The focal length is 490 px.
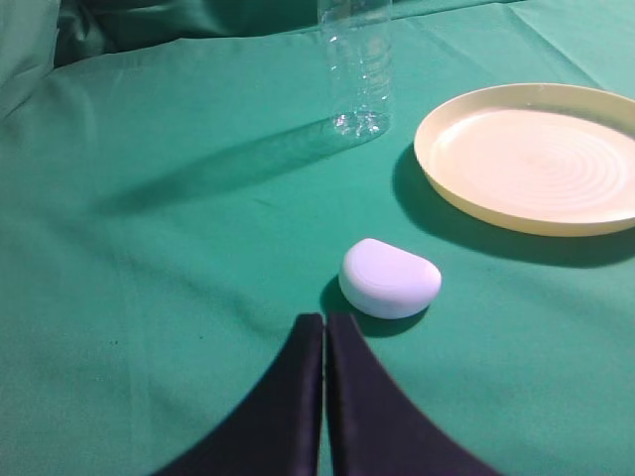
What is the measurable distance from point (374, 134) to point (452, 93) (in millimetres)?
98

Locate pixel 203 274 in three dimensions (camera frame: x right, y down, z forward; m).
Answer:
(-0.080, 0.037, 0.345)

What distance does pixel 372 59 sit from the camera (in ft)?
1.344

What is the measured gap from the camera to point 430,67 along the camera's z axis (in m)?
0.521

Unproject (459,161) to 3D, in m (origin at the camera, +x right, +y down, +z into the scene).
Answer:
(0.113, -0.048, 0.390)

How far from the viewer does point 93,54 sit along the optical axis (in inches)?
26.62

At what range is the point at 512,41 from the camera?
21.06 inches

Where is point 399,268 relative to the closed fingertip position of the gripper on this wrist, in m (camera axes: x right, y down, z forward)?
(0.045, -0.005, 0.158)

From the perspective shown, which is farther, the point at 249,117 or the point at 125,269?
the point at 249,117

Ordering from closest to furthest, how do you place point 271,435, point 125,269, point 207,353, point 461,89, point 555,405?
1. point 271,435
2. point 555,405
3. point 207,353
4. point 125,269
5. point 461,89

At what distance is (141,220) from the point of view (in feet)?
1.318

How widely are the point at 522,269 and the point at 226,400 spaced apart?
0.630ft

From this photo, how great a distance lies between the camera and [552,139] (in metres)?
0.390

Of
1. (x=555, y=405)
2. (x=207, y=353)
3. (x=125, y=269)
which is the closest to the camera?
(x=555, y=405)

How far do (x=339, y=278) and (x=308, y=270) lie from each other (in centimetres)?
3.4

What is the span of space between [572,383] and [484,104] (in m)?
0.259

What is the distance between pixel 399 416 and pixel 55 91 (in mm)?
658

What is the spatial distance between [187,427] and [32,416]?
3.85 inches

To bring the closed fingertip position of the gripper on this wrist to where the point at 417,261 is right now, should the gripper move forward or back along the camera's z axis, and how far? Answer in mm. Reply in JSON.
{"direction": "forward", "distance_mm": 162}

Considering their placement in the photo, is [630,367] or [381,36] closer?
[630,367]

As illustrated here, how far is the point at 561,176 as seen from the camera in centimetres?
35.8

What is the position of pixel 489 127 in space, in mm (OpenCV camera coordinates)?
(145, -80, 415)

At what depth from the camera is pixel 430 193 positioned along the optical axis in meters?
0.370

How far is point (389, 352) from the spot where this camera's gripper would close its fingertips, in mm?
165

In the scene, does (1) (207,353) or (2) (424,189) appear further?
(2) (424,189)

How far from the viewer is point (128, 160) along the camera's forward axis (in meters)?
0.472

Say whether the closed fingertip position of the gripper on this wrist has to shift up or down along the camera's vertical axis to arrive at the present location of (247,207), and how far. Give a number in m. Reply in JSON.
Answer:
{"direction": "up", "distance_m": 0.043}
